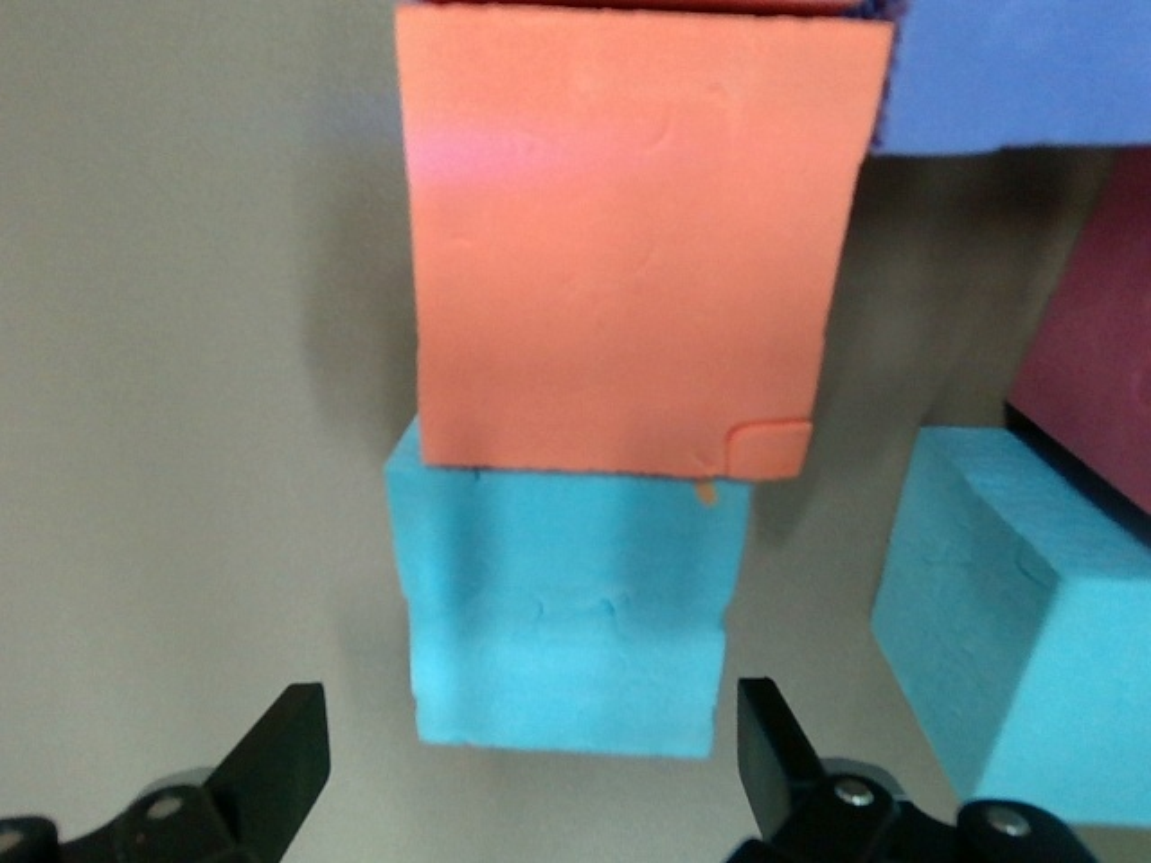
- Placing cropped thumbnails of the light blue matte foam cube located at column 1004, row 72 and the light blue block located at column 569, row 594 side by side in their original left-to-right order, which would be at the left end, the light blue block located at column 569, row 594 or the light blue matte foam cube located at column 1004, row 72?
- The light blue block
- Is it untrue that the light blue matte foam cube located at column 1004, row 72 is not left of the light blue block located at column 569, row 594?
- No
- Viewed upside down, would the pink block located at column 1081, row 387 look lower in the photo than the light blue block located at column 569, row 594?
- Yes
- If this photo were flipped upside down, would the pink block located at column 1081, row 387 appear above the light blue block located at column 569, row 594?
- No
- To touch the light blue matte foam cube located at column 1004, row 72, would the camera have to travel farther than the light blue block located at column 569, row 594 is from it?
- No
